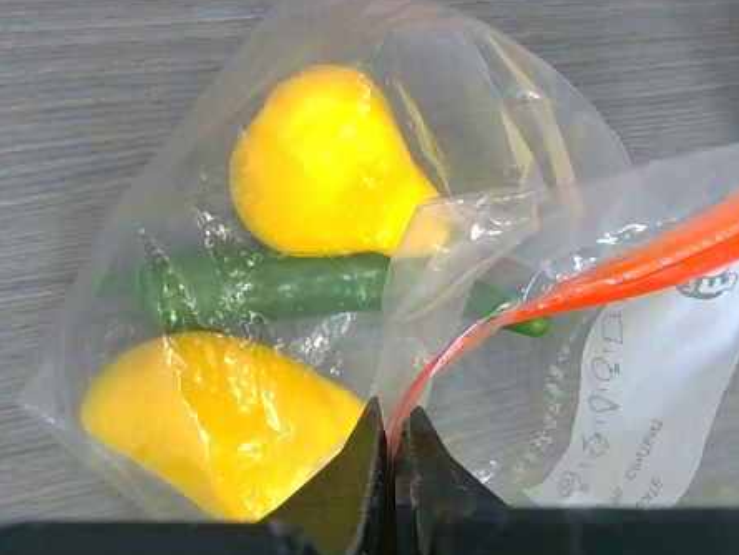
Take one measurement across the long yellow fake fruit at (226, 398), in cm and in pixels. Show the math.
True span ≈ 6.2 cm
Endpoints: (171, 484), (262, 345)
Apparent span = √((262 − 171)² + (484 − 345)²) = 166 px
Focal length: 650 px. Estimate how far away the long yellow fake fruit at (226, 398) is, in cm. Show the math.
Distance from the camera = focal length × true span ÷ apparent span = 650 × 6.2 ÷ 166 = 24.3 cm
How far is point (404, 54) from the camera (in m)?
0.296
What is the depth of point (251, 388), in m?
0.248
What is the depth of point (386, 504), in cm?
9.7
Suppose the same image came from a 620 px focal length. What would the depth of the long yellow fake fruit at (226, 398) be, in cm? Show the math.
Distance from the camera = focal length × true span ÷ apparent span = 620 × 6.2 ÷ 166 = 23.2 cm
